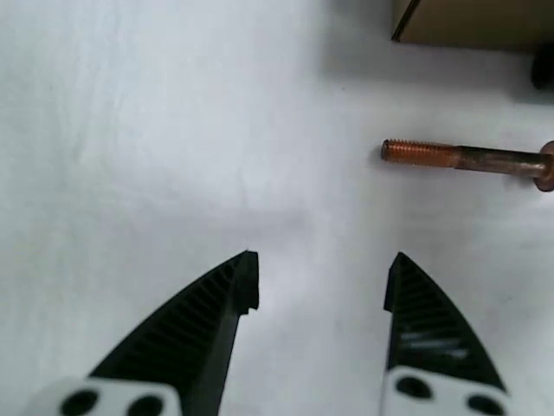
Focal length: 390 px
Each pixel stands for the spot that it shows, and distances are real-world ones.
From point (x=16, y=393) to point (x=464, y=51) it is 240 millimeters.
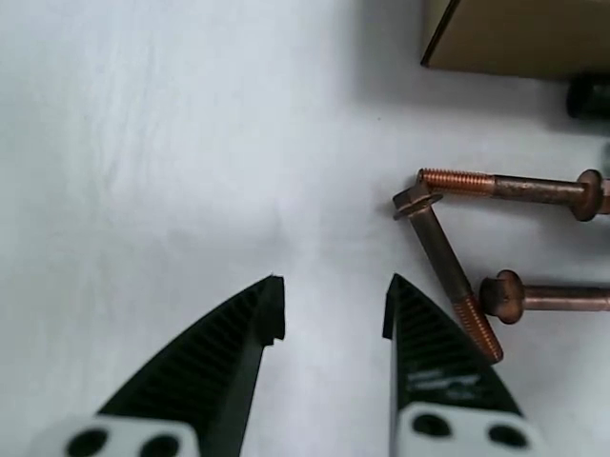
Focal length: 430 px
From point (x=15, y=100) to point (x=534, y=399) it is 254 millimeters.
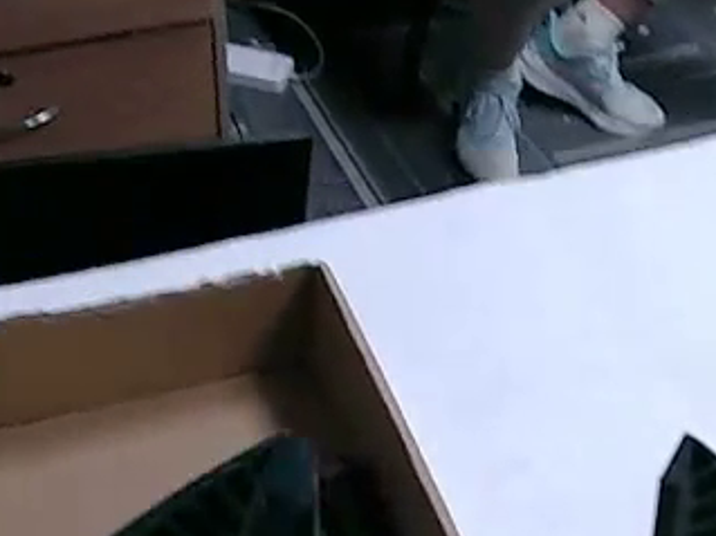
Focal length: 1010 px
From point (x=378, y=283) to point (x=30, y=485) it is 170 millimeters.
